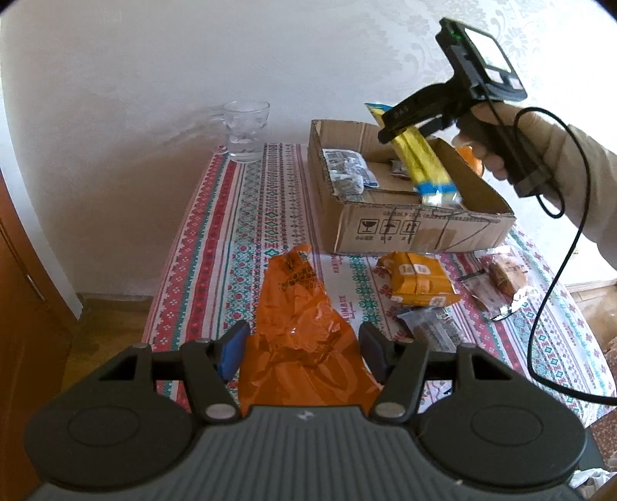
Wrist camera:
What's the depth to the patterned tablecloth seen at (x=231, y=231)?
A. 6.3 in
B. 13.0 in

B.

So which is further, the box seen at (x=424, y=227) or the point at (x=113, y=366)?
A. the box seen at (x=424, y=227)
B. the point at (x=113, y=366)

A.

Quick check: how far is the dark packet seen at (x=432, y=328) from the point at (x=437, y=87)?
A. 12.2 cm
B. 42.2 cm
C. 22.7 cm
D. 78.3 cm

C.

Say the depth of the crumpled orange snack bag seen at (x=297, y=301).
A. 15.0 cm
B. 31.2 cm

A.

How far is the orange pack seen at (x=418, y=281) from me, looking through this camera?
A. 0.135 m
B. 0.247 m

B.

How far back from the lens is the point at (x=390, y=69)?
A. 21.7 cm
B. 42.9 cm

B.

